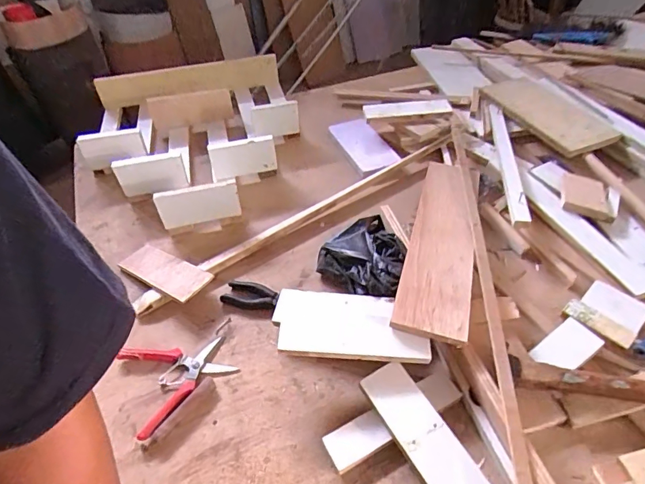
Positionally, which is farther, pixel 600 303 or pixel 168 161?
pixel 168 161

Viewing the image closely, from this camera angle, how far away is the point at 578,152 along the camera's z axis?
3.073 ft

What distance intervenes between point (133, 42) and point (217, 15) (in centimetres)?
66.7

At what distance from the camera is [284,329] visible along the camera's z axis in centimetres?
66.3

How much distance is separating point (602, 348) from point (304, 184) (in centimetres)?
61.8

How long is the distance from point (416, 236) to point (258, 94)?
0.679 m

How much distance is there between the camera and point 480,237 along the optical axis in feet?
2.498

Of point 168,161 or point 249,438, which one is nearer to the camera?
point 249,438

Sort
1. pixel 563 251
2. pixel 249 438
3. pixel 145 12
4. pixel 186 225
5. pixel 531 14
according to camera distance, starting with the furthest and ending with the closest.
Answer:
1. pixel 531 14
2. pixel 145 12
3. pixel 186 225
4. pixel 563 251
5. pixel 249 438

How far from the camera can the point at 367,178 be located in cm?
94.4

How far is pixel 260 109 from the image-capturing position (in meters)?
1.031

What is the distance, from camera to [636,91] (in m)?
1.069

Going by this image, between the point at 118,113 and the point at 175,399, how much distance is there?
2.656 feet

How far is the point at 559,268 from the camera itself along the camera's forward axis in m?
0.755

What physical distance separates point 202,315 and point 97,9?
1.895 m

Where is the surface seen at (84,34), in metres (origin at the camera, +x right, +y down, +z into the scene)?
(-0.992, -0.869, 1.867)

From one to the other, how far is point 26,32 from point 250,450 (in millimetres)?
2023

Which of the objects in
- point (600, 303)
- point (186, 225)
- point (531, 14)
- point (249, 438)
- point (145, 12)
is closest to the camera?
point (249, 438)

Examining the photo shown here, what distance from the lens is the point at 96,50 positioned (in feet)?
6.322

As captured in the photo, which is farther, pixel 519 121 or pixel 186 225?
pixel 519 121

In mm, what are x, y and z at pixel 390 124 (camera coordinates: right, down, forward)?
(157, -271, 1021)

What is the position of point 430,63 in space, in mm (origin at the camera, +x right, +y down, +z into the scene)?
(316, -523, 1289)

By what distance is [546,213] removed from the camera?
824 mm
